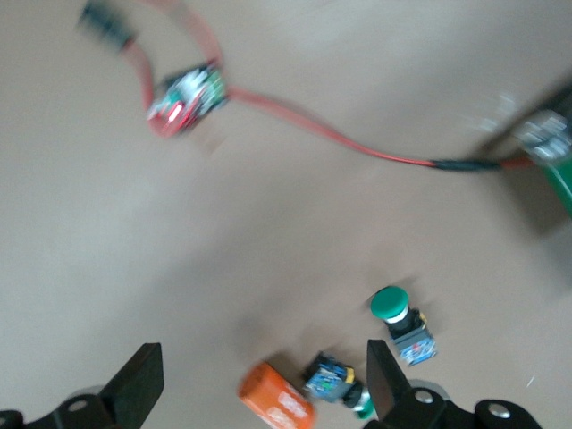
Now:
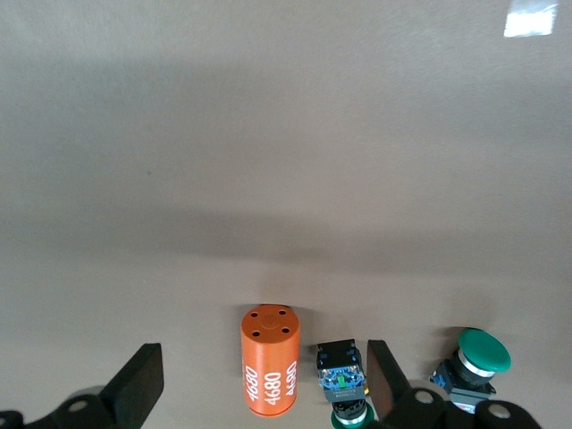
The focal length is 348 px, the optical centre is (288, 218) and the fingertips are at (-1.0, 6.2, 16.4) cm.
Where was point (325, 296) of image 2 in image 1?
[279, 336]
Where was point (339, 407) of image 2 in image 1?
[344, 401]
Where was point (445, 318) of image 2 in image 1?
[358, 298]
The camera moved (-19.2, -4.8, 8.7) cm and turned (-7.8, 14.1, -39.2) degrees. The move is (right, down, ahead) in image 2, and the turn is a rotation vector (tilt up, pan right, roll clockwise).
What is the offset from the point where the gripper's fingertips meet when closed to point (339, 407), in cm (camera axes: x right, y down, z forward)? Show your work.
Same point in image 1: (344, 401)
Lens distortion: small
With the camera's turn undone = (344, 401) rotated by (7.8, -14.1, 39.2) degrees = (154, 318)
Parallax in x = 154 - 339 = -185 px
Pixels from centre = 154 - 288 = -134 px
Depth = (focal length × move right - pixels from centre × move ahead) / parallax = (348 × (-19.2) - (-134) × 8.7) / (-185) = (-6681.6 - (-1165.8)) / (-185) = -5515.8 / (-185) = 29.8 cm
Right of the camera = (x - centre x) × depth / focal length = (339 - 288) × 29.8 / 348 = 4.4 cm
Down from the camera = (y - centre y) × depth / focal length = (407 - 218) × 29.8 / 348 = 16.2 cm
Offset = (right, down, depth) - fingertips = (4.4, 16.2, 29.8) - (-1.0, 6.2, 16.4) = (5.4, 10.0, 13.4) cm
Between the fingers? no
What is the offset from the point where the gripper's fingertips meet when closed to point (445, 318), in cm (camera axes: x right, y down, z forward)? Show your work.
Same point in image 1: (358, 298)
Lens distortion: small
With the camera's turn undone = (358, 298) rotated by (7.8, -14.1, 39.2) degrees = (228, 250)
Parallax in x = 228 - 445 = -217 px
Pixels from centre = 228 - 288 = -60 px
Depth = (focal length × move right - pixels from centre × move ahead) / parallax = (348 × (-19.2) - (-60) × 8.7) / (-217) = (-6681.6 - (-522)) / (-217) = -6159.6 / (-217) = 28.4 cm
Right of the camera ≈ 12.9 cm
Down from the camera ≈ 8.3 cm
Offset = (right, down, depth) - fingertips = (12.9, 8.3, 28.4) - (-1.0, 6.2, 16.4) = (13.9, 2.1, 12.0) cm
Between the fingers? no
